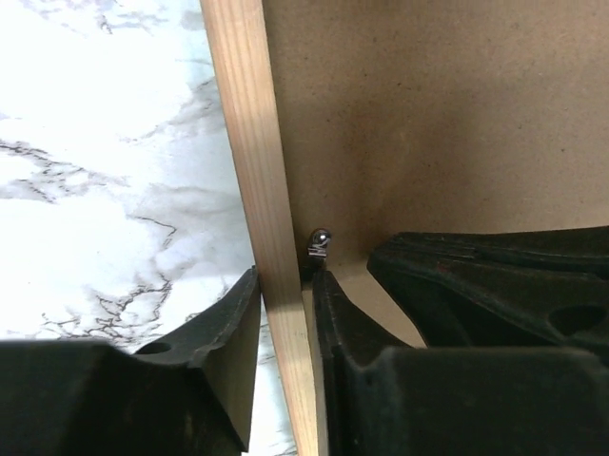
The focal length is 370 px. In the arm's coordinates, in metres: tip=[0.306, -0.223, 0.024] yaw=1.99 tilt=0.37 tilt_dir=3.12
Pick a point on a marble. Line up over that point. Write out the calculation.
Marble: pixel (124, 230)
Going straight down, the gripper lands at: (291, 279)
Offset right in the picture ≈ -0.061 m
Offset up in the picture ≈ 0.023 m
Picture right, in the arm's axes = (cos(yaw), sin(yaw)) = (cos(1.99), sin(1.99)) = (-0.407, 0.913)
Picture up, in the arm's axes = (-sin(yaw), cos(yaw)) = (-0.913, -0.407)
Move = offset right × picture right + offset up × picture up = -0.061 × (-0.407, 0.913) + 0.023 × (-0.913, -0.407) = (0.004, -0.065) m
Goal = tip + move = (0.306, -0.223) + (0.004, -0.065) = (0.310, -0.288) m
Distance to move = √(0.004² + (-0.065)²) = 0.065 m
Lined up already (within 0.02 m)? 0.065 ≥ 0.02, so no
